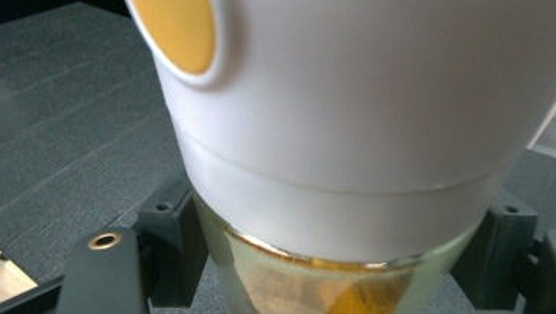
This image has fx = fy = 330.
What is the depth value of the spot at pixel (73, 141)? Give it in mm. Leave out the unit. 278
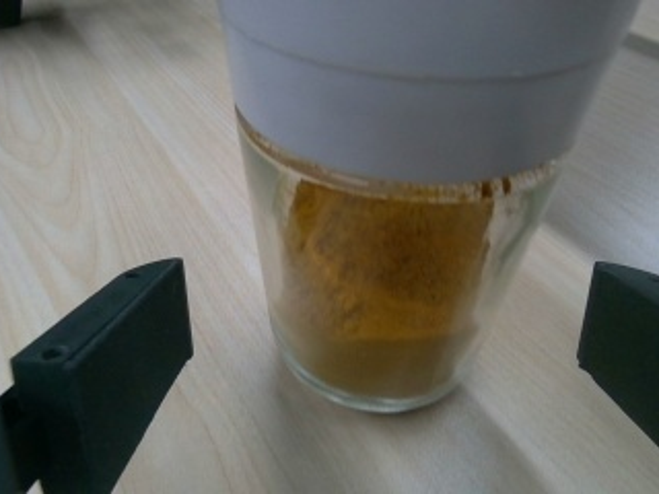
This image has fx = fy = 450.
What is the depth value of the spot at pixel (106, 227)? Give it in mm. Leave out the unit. 184
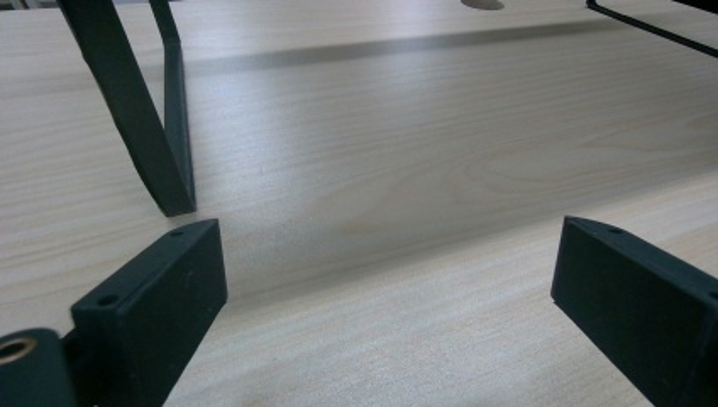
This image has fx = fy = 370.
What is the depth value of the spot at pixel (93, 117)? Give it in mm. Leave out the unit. 235
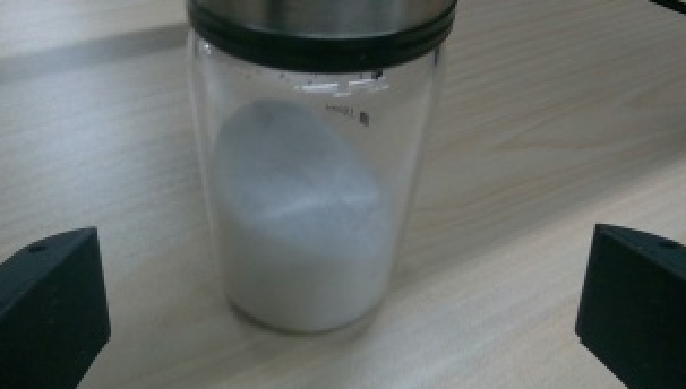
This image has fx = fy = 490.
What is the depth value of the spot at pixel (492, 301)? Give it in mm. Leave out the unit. 186
